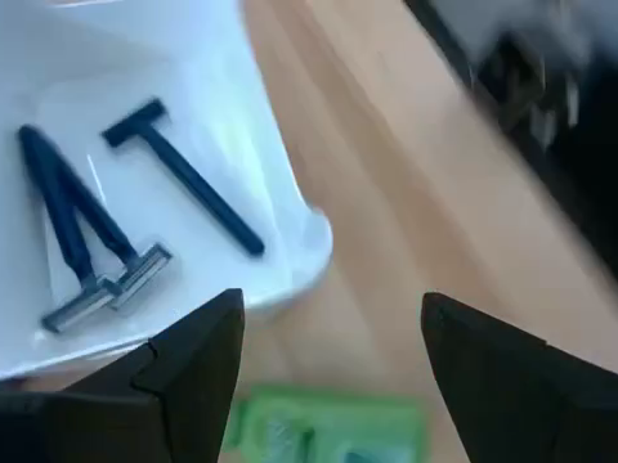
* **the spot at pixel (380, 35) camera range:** 293 millimetres.
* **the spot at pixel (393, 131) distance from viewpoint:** 264 millimetres.
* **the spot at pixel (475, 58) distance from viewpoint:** 269 millimetres.
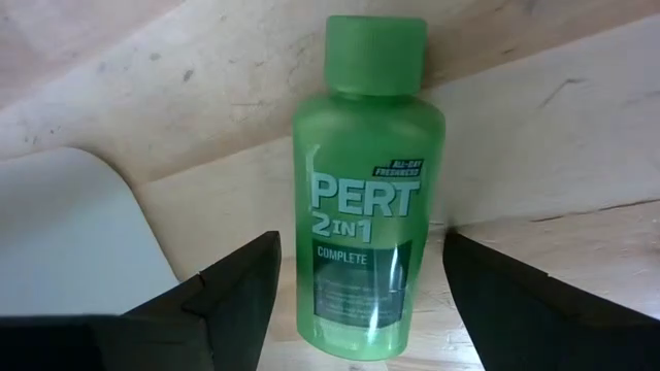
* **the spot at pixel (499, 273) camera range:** 77 millimetres.
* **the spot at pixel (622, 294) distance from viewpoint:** 97 millimetres.
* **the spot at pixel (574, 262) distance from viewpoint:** 97 millimetres.
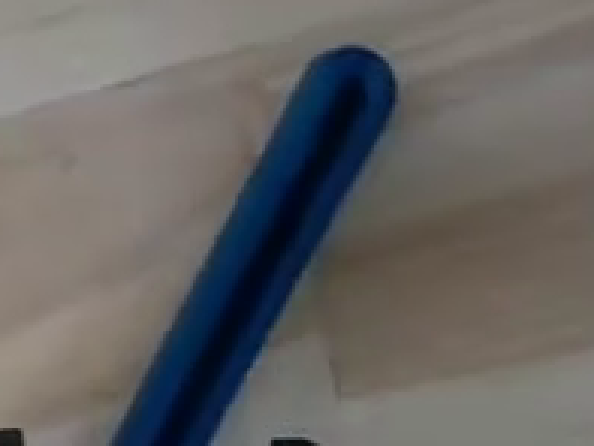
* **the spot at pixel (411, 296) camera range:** 122 millimetres.
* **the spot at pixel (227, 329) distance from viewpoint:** 114 millimetres.
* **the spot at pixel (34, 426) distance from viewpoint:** 123 millimetres.
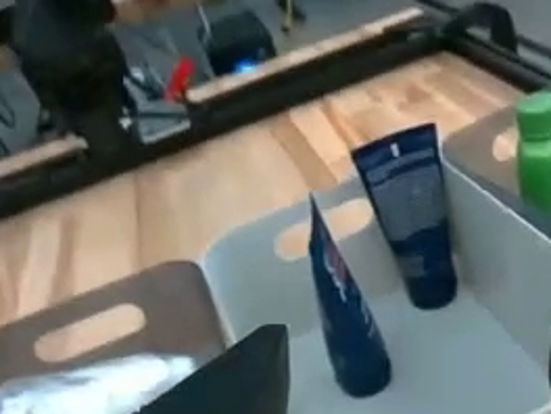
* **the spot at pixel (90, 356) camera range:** 363 millimetres.
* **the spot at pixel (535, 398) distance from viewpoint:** 299 millimetres.
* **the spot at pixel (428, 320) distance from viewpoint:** 368 millimetres.
